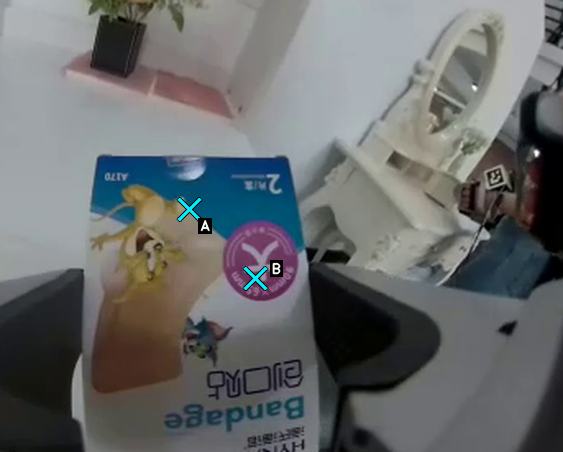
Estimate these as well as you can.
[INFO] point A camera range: 0.094 meters.
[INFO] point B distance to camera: 0.099 meters.
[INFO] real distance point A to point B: 0.037 meters.
